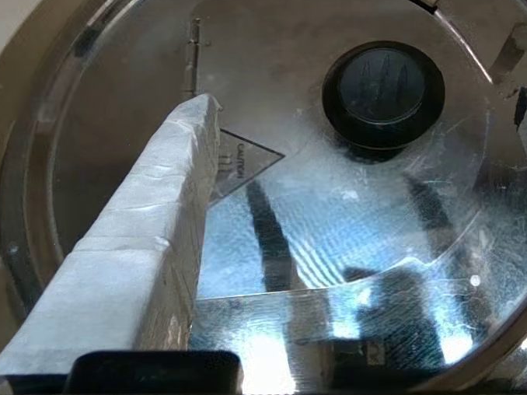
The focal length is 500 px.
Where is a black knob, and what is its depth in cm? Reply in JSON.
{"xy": [382, 89], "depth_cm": 18.0}
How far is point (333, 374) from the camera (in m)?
0.154
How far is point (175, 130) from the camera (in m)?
0.109
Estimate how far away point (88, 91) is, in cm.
21.3
